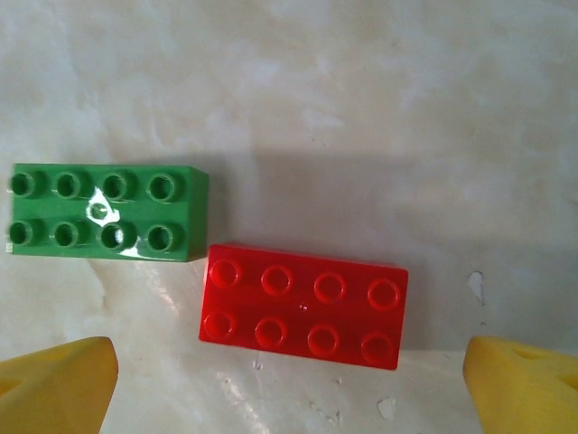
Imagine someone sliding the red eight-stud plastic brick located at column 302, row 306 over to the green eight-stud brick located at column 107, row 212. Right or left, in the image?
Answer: left
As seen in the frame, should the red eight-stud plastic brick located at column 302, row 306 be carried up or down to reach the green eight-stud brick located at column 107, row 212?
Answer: up
